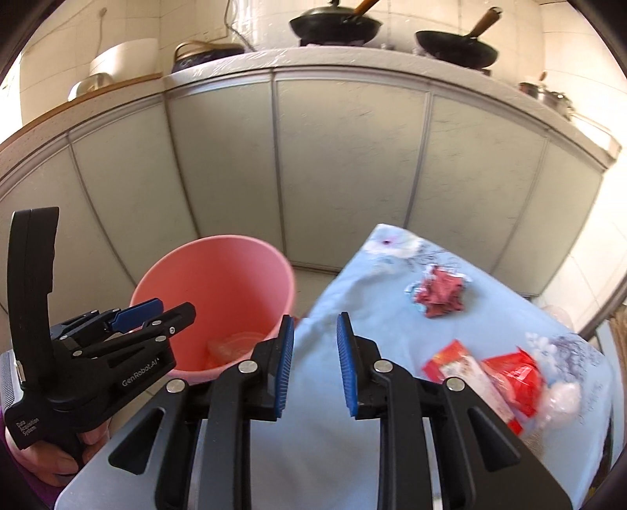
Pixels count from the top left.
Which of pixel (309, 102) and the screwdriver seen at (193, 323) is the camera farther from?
screwdriver not visible

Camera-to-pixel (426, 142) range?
52.1 cm

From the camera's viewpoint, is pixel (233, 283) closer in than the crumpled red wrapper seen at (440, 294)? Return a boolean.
false

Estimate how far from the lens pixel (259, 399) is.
6.9 cm

